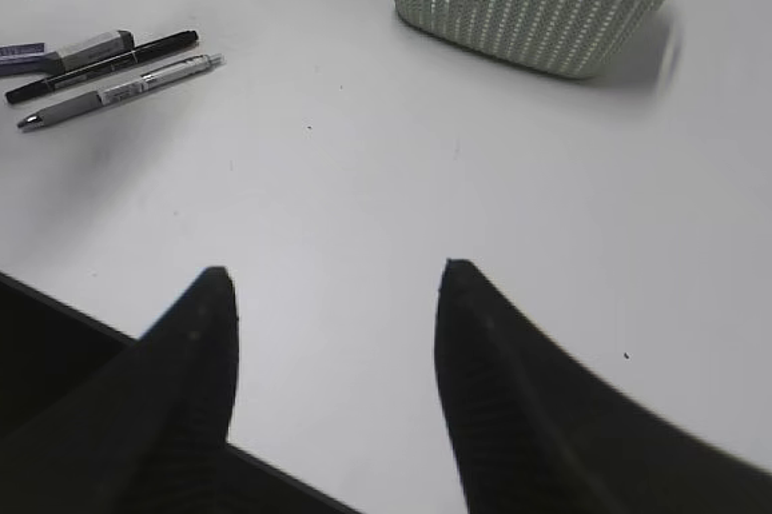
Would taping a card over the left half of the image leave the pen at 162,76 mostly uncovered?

No.

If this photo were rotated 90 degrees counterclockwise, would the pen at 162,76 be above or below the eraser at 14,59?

Above.

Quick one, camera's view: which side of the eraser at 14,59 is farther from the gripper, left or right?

Left.

